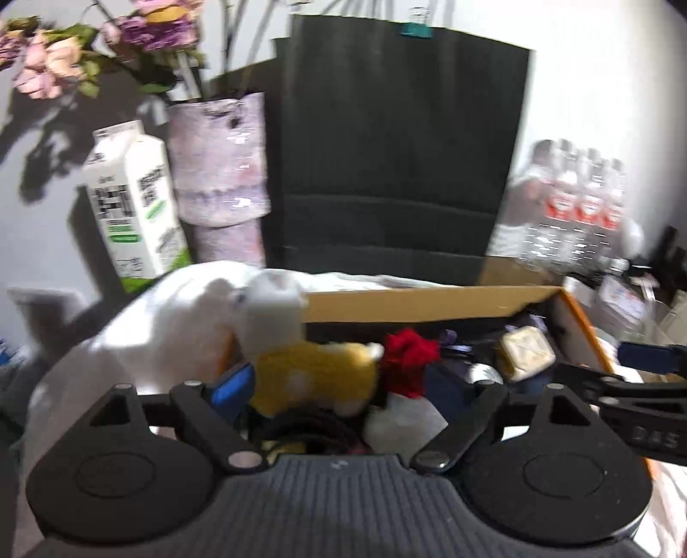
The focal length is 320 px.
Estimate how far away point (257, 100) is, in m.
0.290
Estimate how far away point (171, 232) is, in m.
0.356
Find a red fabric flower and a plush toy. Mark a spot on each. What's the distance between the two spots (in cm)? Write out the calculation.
Red fabric flower: at (408, 353), depth ~ 25.5 cm
Plush toy: at (335, 376), depth ~ 23.1 cm
Difference across the image ~ 6.1 cm
Depth difference = 25.5 - 23.1 = 2.4 cm
Straight-line distance = sqrt(difference across the image**2 + depth difference**2) = sqrt(6.1**2 + 2.4**2) = 6.6 cm
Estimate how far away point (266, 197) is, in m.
0.364
